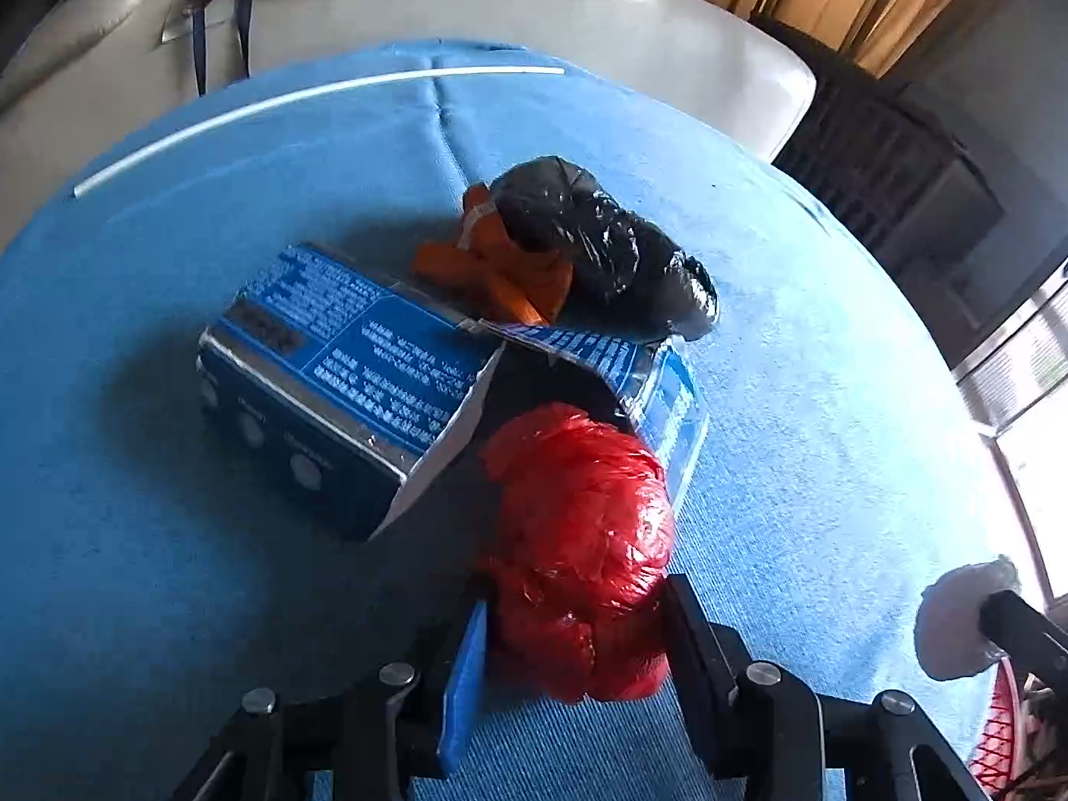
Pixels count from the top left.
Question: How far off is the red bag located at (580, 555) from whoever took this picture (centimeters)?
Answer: 10.5 centimeters

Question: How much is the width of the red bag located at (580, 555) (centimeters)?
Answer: 4.6 centimeters

